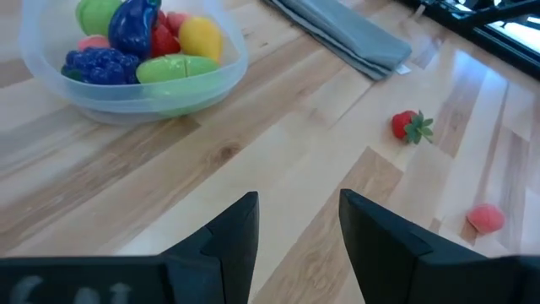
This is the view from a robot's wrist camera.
Operator: After spinning the image half a turn, is the pink toy ball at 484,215 on the right-hand side?
Robot: no
Operator: With sorted(objs, key=lambda o: -o.x), would the pink toy ball appear after or before a detection at the image's centre column?
Robot: before
Operator: Say the bowl at 132,104 is blown leftward. Does it drift toward the edge or the middle of the image?
Robot: the edge
